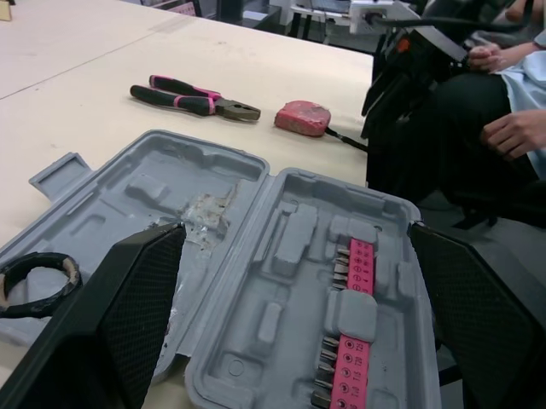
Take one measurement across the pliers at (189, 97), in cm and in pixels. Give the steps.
Physical span ≈ 15.5 cm
Endpoints: (135, 85), (259, 113)
Apparent span = sqrt((259 - 135)^2 + (113 - 85)^2) = 127 px
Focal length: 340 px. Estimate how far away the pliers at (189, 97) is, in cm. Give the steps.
Distance from the camera = focal length * physical span / apparent span = 340 * 15.5 / 127 = 41.5 cm
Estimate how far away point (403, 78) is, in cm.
32.5
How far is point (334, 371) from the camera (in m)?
0.168
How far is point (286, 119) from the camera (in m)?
0.395
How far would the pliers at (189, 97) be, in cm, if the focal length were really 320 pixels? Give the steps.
Distance from the camera = focal length * physical span / apparent span = 320 * 15.5 / 127 = 39.1 cm
